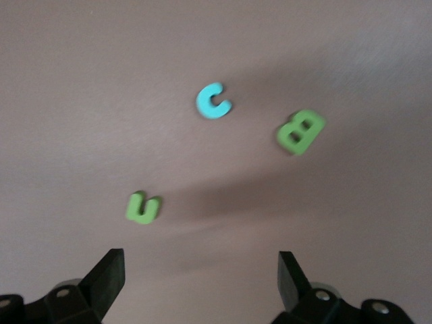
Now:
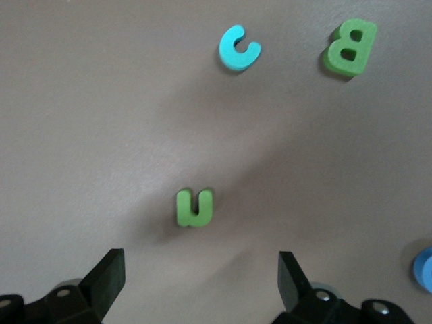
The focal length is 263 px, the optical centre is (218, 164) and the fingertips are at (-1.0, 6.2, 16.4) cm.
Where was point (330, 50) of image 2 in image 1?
[282, 129]
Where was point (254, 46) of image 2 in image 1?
[225, 104]
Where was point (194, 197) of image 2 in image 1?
[145, 200]
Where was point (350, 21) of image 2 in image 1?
[306, 111]
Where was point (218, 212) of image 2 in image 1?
[160, 217]
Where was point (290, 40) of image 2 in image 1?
[256, 108]
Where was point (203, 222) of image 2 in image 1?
[145, 221]
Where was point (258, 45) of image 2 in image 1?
[229, 104]
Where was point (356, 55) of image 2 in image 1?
[301, 139]
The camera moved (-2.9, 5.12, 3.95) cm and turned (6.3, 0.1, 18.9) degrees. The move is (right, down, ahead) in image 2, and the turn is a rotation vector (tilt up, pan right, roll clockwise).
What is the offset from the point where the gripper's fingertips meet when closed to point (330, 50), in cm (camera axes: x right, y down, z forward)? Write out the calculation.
Match in image 1: (282, 129)
Lens distortion: small
With the camera's turn undone = (282, 129) rotated by (-6.3, -0.1, -18.9) degrees = (271, 139)
Disparity in y = 139 - 50 = 89 px
Pixels from centre = 139 - 164 = -25 px
Depth = (focal length × move down - pixels from centre × move ahead) / disparity = (263 × 5.12 - (-25) × 3.95) / 89 = (1346.56 - (-98.75)) / 89 = 1445.31 / 89 = 16.2 cm
Right of the camera ≈ 7.1 cm
Down from the camera ≈ -7.2 cm
From the fingertips = (right, down, depth) - fingertips = (7.1, -7.2, 16.2) - (-1.0, 6.2, 16.4) = (8.1, -13.4, -0.2) cm
Is that point where the fingertips would close? no
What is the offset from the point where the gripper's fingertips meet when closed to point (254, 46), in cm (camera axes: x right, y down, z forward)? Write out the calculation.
Match in image 1: (225, 104)
Lens distortion: small
With the camera's turn undone = (225, 104) rotated by (-6.3, -0.1, -18.9) degrees = (210, 134)
Disparity in y = 134 - 46 = 88 px
Pixels from centre = 134 - 164 = -30 px
Depth = (focal length × move down - pixels from centre × move ahead) / disparity = (263 × 5.12 - (-30) × 3.95) / 88 = (1346.56 - (-118.5)) / 88 = 1465.06 / 88 = 16.6 cm
Right of the camera = (x - centre x) × depth / focal length = (254 - 218) × 16.6 / 263 = 2.3 cm
Down from the camera = (y - centre y) × depth / focal length = (46 - 164) × 16.6 / 263 = -7.4 cm
From the fingertips = (right, down, depth) - fingertips = (2.3, -7.4, 16.6) - (-1.0, 6.2, 16.4) = (3.3, -13.6, 0.2) cm
Is that point where the fingertips would close? no
